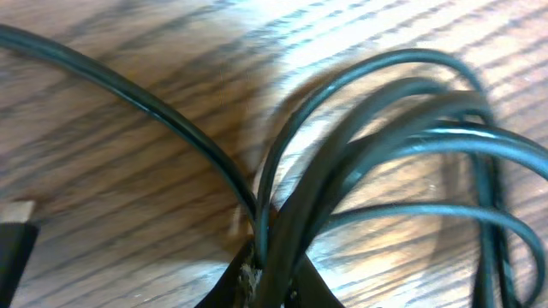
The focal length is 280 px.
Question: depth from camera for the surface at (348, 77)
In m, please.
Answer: 0.084

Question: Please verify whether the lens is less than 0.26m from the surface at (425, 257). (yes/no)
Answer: Yes.

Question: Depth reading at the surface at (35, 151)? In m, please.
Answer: 0.074

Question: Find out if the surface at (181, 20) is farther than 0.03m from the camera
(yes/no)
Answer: Yes.

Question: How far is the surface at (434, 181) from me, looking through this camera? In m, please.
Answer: 0.103

